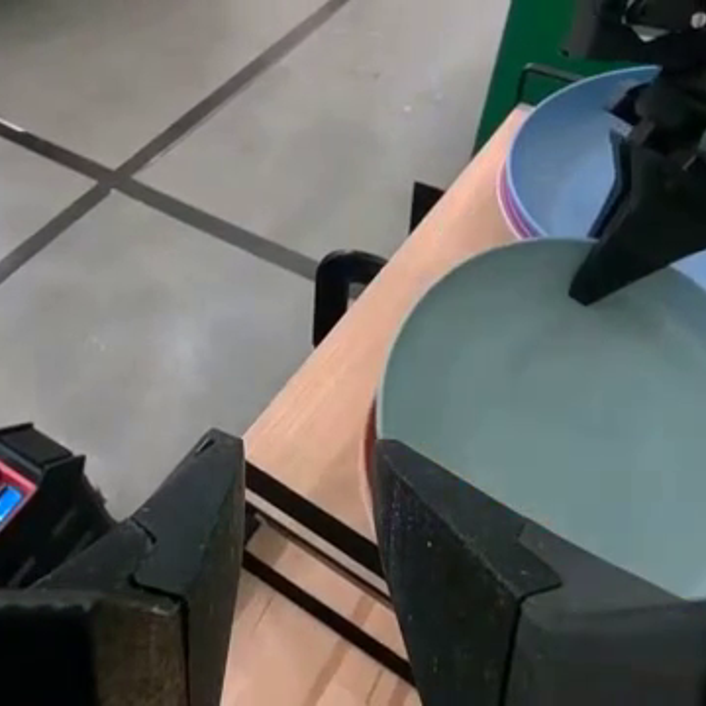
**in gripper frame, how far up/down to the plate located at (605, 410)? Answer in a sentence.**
The gripper should go 7.6 cm down.

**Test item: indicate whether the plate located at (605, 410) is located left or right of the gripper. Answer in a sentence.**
I'm going with right.

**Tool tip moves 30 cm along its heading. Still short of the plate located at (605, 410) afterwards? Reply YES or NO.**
NO

